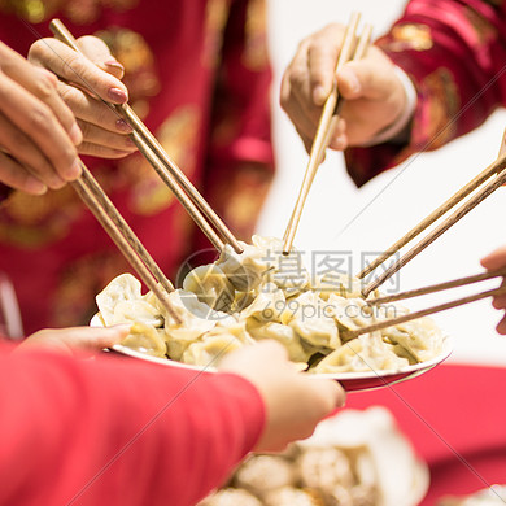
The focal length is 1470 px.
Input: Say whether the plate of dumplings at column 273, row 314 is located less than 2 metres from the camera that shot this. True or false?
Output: true
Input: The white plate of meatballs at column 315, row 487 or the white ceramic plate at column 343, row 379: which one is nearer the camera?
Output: white ceramic plate
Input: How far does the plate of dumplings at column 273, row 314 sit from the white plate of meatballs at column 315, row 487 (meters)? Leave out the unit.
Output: 0.248
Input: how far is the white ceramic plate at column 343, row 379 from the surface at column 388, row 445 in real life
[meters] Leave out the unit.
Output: 0.384
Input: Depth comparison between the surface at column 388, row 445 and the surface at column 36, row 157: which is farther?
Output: surface at column 388, row 445
